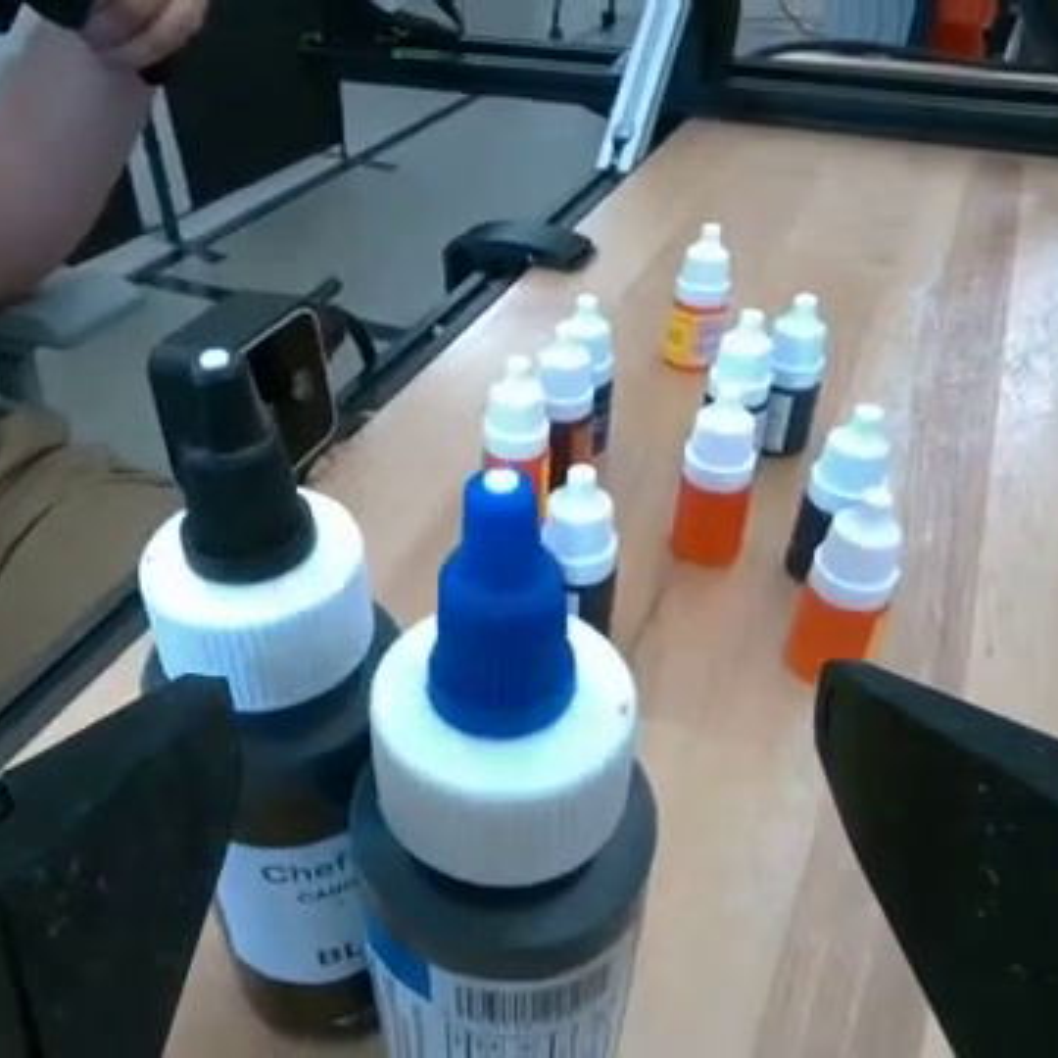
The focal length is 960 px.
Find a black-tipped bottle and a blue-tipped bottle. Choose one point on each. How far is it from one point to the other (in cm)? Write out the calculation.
Black-tipped bottle: pixel (271, 621), depth ≈ 10.6 cm
Blue-tipped bottle: pixel (506, 833), depth ≈ 8.9 cm
Difference across the image ≈ 3.1 cm
Depth difference = 10.6 − 8.9 = 1.7 cm
Total distance = √(difference across the image² + depth difference²) = √(3.1² + 1.7²) = 3.5 cm
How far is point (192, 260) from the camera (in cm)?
237.9
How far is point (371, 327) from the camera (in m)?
2.06
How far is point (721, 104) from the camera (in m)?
0.56
